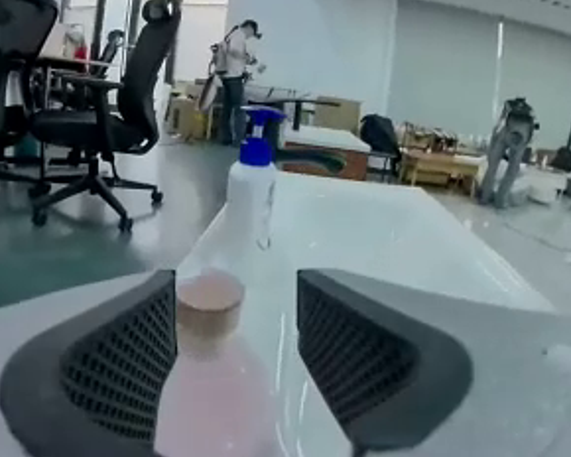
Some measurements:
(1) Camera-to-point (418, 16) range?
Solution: about 336.1 centimeters
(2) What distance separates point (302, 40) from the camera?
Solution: about 351.1 centimeters
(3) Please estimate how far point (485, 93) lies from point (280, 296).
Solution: about 498.0 centimeters
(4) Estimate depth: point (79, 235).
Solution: about 114.3 centimeters
